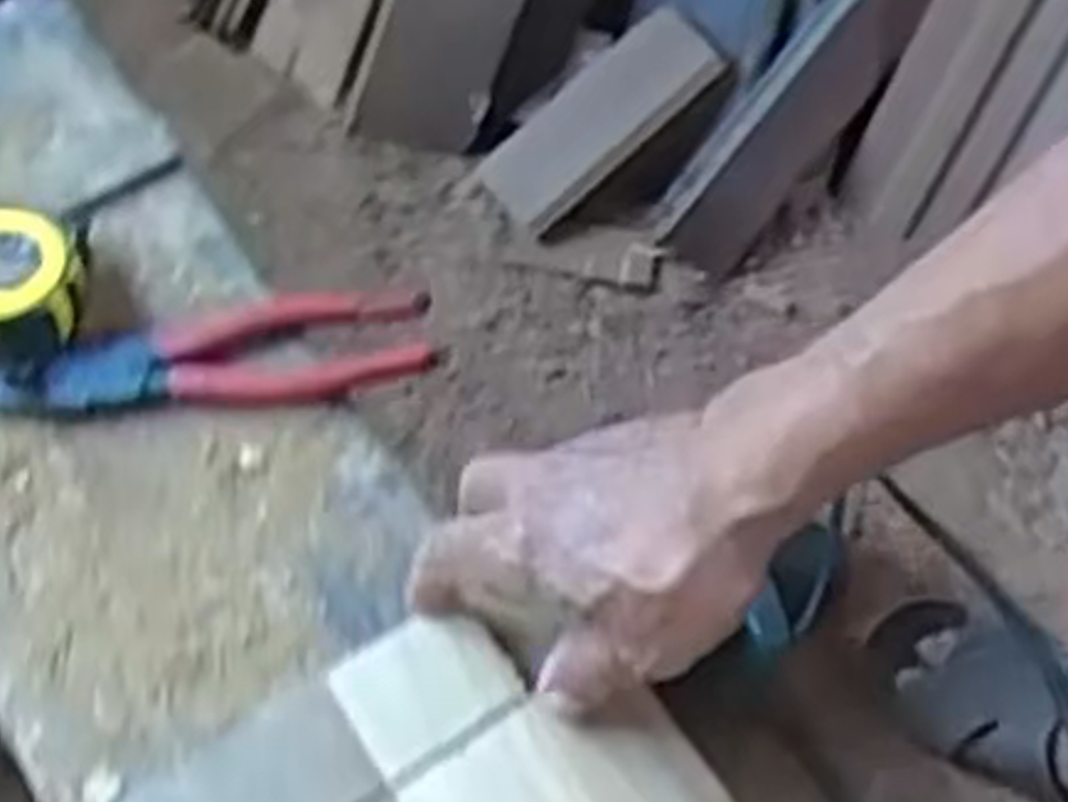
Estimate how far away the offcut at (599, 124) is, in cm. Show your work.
Endpoints: (496, 208), (706, 37)
Real size: about 23.4 cm
Size in pixels = sqrt((706 - 496)^2 + (208 - 37)^2) = 271 px
Focal length: about 1680 px
Depth = focal length * real size / size in pixels = 1680 * 23.4 / 271 = 145.1 cm
